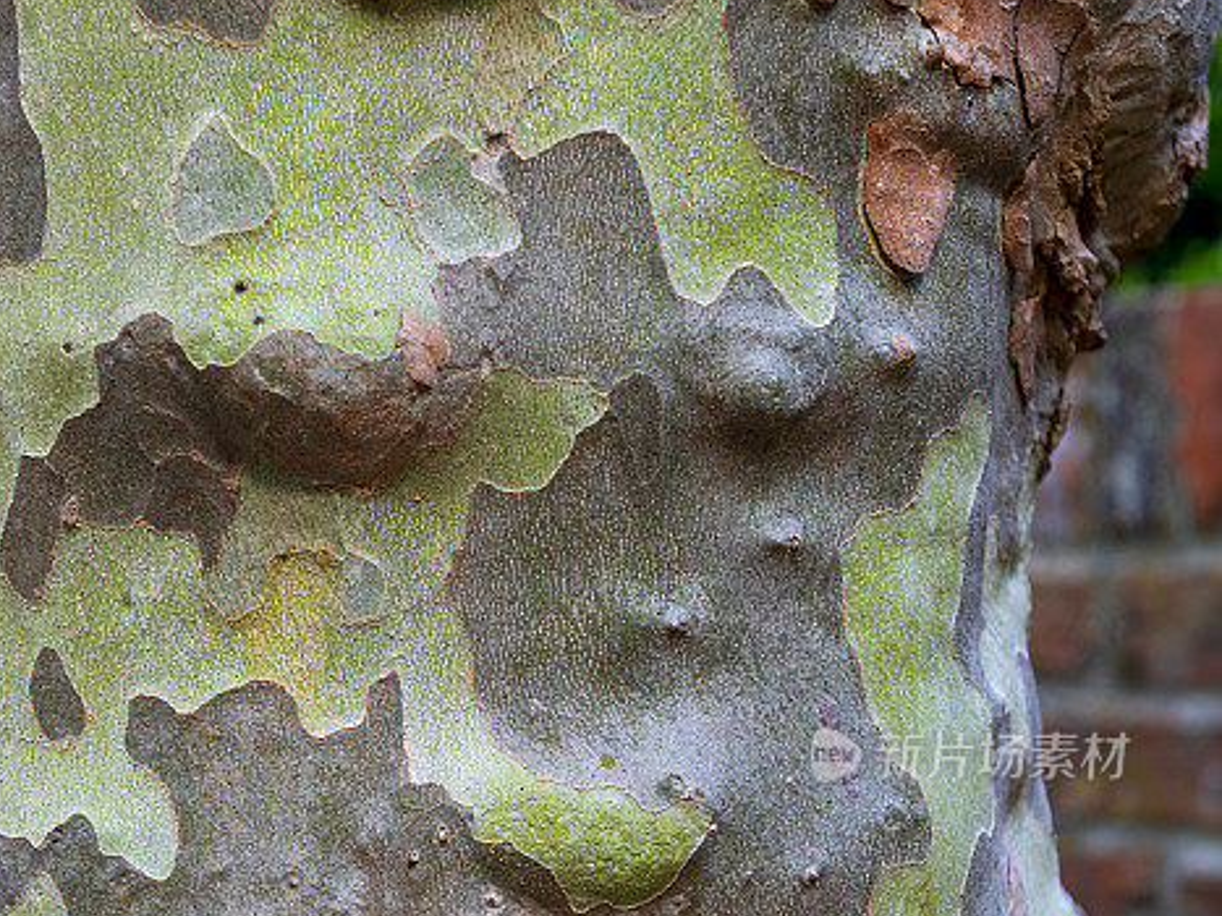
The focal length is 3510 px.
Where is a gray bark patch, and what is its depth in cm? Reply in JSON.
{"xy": [221, 187], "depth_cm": 106.5}
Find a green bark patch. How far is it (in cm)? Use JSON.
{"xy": [927, 741], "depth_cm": 112.7}
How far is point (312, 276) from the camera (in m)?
1.059
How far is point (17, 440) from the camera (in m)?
1.089
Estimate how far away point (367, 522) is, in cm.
107.1
